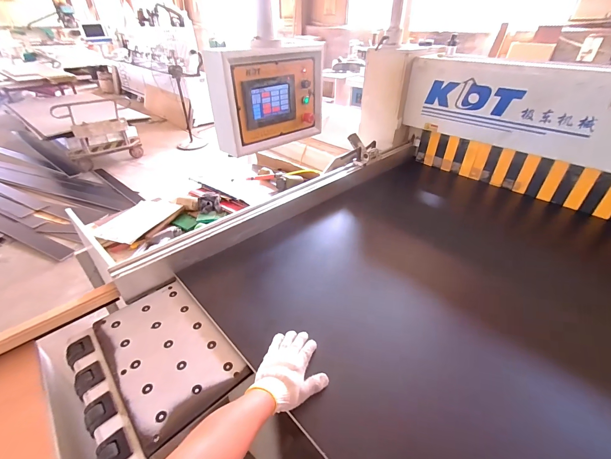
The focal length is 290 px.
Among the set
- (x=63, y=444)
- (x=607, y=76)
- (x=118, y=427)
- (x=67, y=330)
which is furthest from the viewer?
(x=607, y=76)

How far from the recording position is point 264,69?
0.974m

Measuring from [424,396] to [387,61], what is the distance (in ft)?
5.293

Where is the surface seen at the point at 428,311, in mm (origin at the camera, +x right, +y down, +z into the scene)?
(357, 238, 848)

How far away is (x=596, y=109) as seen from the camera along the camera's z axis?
1.152 metres

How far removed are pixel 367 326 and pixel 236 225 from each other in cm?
56.6

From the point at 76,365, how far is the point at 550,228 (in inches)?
74.38

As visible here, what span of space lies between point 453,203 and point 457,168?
19.8 centimetres

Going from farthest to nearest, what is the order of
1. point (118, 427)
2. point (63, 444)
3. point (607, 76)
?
point (607, 76)
point (63, 444)
point (118, 427)

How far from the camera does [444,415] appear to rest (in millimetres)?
758

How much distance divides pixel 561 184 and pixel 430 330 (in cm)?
106.5

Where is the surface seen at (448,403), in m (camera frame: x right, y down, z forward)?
(0.373, 0.453, 0.760)

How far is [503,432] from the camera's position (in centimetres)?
66.5

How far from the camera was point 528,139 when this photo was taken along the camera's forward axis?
1.328 meters

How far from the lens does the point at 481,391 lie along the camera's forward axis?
28.29 inches

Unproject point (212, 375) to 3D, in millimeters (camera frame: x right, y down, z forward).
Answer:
(-209, 328, 657)

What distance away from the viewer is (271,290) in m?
0.907

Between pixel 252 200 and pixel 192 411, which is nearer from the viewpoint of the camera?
pixel 192 411

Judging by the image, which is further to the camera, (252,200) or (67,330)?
(252,200)

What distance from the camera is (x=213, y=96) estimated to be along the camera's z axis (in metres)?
0.977

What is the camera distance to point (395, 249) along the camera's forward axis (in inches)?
40.80

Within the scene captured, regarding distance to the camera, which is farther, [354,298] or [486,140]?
[486,140]

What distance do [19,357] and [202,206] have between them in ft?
2.473
